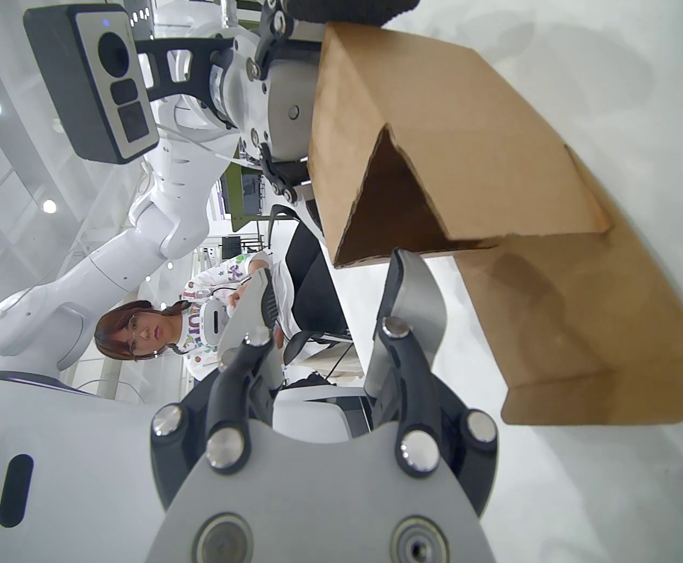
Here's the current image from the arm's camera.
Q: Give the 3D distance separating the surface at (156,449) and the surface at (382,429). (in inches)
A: Best guess: 2.2 inches.
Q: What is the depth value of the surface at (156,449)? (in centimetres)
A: 5.9 centimetres from the camera.
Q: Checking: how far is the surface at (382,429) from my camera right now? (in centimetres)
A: Approximately 6.4 centimetres.
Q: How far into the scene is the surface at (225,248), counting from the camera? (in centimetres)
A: Roughly 483.2 centimetres from the viewpoint.
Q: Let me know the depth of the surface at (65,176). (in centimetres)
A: Maybe 380.5 centimetres.
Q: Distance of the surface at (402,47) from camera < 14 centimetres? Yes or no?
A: Yes
